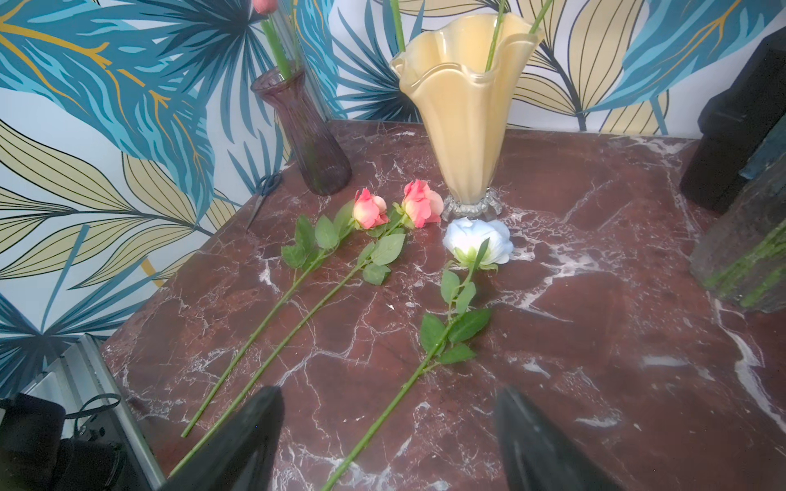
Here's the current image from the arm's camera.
**What's the along-axis gap between the gripper tips and the pink rose near <421, 201>?
A: 0.347 m
B: 0.219 m**
A

**Relative to where the hand is now, is the pink rose near <421, 201> left or right?
A: right
B: left**
A

